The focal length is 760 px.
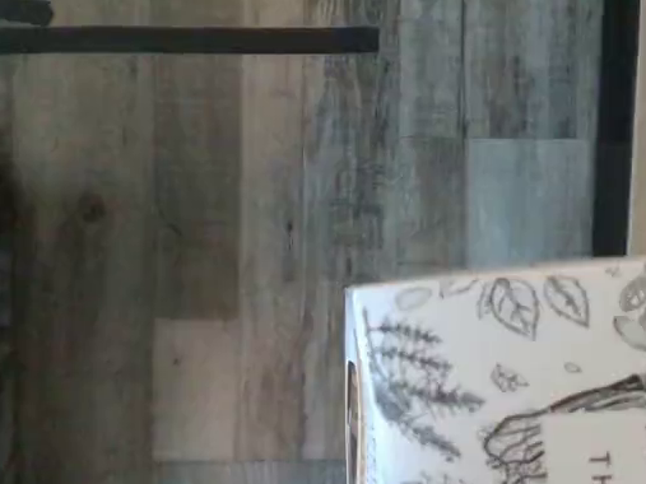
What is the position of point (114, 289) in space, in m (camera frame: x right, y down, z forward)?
(-0.155, 0.036, 0.579)

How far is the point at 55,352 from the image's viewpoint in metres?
0.58

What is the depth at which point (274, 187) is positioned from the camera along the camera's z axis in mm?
578

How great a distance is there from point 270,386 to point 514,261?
0.21m

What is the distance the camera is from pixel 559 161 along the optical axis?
578 millimetres

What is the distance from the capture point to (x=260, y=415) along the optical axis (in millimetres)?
581

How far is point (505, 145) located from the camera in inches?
22.74

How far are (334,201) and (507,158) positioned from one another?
13.6 cm

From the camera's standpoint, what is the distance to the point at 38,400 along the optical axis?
22.88 inches

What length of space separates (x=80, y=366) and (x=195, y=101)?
0.702 feet

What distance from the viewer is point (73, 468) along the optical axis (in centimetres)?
58.2

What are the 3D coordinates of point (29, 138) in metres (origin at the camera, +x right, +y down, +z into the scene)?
(-0.214, -0.076, 0.577)

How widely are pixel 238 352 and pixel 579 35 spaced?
1.148 feet

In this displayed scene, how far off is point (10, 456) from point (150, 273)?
0.17 meters

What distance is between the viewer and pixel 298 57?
575 mm

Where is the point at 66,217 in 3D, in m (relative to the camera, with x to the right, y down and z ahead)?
(-0.188, -0.018, 0.578)

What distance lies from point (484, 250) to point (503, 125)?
0.10 meters

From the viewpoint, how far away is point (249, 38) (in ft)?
1.89
